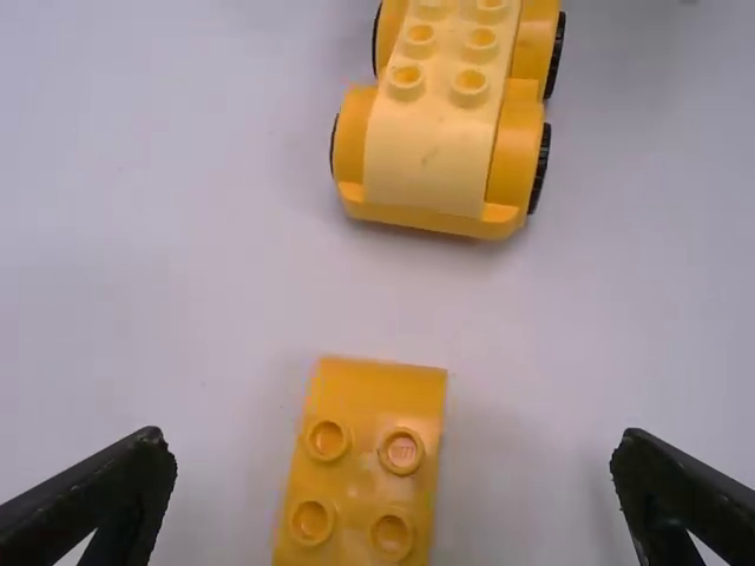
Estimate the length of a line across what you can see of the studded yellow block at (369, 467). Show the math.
Actual size ≈ 3.1 cm
Edge pixels: (292, 460), (437, 474)
Size in the image = √((437 - 292)² + (474 - 460)²) = 146 px
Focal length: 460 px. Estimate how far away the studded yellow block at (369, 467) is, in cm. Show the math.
Depth = focal length × actual size / size in the image = 460 × 3.1 / 146 = 9.8 cm
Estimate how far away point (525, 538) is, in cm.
10.7
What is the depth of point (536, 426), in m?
0.12
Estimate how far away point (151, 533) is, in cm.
8.7
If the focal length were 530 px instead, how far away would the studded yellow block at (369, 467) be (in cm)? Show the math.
Depth = focal length × actual size / size in the image = 530 × 3.1 / 146 = 11.3 cm
